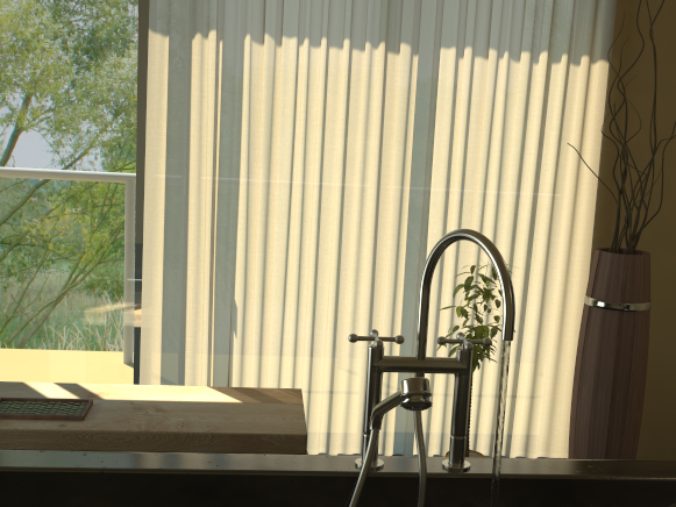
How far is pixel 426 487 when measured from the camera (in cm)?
185

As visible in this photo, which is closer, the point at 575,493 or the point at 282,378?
the point at 575,493

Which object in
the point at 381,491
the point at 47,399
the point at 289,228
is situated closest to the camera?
the point at 381,491

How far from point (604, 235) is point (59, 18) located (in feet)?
7.45

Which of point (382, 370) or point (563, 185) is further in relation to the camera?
point (563, 185)

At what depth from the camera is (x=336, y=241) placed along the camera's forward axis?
4.00 meters

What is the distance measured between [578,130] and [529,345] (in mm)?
872

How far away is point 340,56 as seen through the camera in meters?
3.88

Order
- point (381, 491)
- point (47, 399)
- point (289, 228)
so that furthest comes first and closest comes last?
point (289, 228) > point (47, 399) > point (381, 491)

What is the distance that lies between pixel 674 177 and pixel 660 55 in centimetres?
48

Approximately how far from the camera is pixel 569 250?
4061 millimetres

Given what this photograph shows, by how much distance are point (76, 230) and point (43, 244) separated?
14cm

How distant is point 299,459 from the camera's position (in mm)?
1905

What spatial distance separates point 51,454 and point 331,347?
7.33 ft

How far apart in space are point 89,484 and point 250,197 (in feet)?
7.24

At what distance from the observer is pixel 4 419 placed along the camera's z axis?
3.17 m

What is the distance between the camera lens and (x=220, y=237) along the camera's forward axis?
3.96 m

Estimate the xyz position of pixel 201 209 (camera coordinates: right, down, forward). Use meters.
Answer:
(-0.51, -0.16, 3.93)

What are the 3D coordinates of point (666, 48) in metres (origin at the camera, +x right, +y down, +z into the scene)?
(1.28, -0.80, 4.00)

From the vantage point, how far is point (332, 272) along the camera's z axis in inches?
158

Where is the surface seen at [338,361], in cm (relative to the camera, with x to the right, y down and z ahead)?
(0, 42, 404)

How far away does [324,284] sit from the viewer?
157 inches
